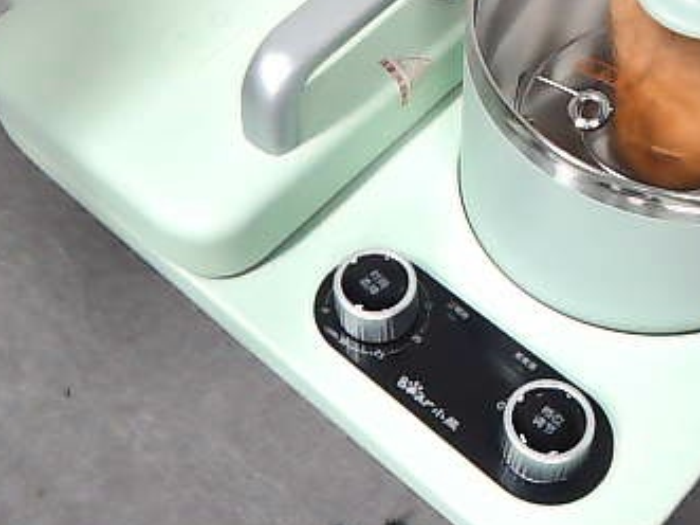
Prompt: How much distance separates the camera from the orange-brown potato near (690, 92) in centimetres?
Response: Roughly 32.9 centimeters.

Prompt: How much distance separates the camera from the spot at pixel (189, 172) in centimetres?
Response: Roughly 38.5 centimeters.

Prompt: How much distance separates the camera from the spot at pixel (593, 426) in centimetres?
Response: Roughly 33.5 centimeters.

